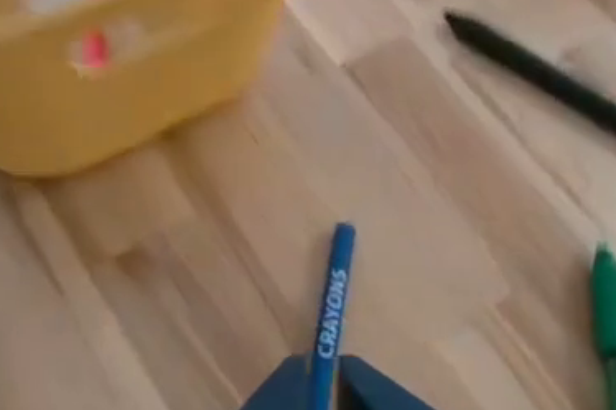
If the camera rolled a half turn around its lens axis, which side of the image would the yellow bin near (70, 102) be on, left or right?
Answer: Right.
Where should a text box go to avoid covering the yellow bin near (70, 102), right or left?
Answer: Right.
To slide the green pen near (615, 359) away from the centre of the photo, which side of it should I push, right or left?
Answer: Left.
If the blue crayon near (328, 325) is nudged a bit to the right in the camera view, does the horizontal gap between it and the green pen near (615, 359) shrink?
Answer: Yes.
